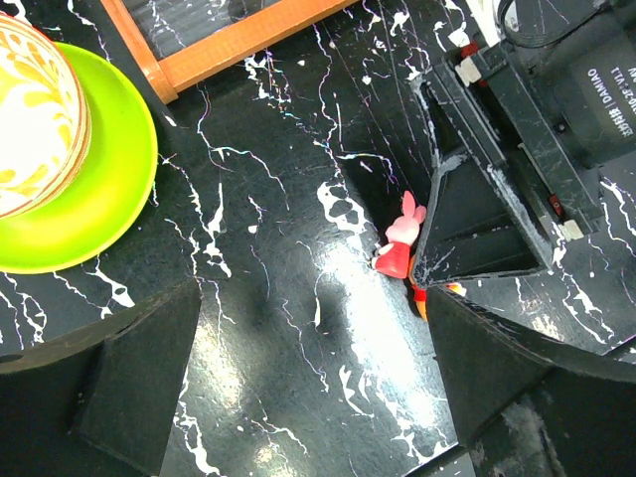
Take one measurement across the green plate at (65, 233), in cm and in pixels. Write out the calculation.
Physical size ≈ 13.4 cm
Opposite edges: (54, 271), (119, 72)
Apparent size = sqrt((119 - 54)^2 + (271 - 72)^2) = 209 px
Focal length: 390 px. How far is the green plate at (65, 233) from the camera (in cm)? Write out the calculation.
Depth = focal length * physical size / apparent size = 390 * 13.4 / 209 = 25.0 cm
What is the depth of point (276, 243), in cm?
26.6
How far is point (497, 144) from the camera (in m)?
0.156
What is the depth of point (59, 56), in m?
0.204
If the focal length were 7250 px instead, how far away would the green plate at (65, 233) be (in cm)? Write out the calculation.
Depth = focal length * physical size / apparent size = 7250 * 13.4 / 209 = 464.8 cm
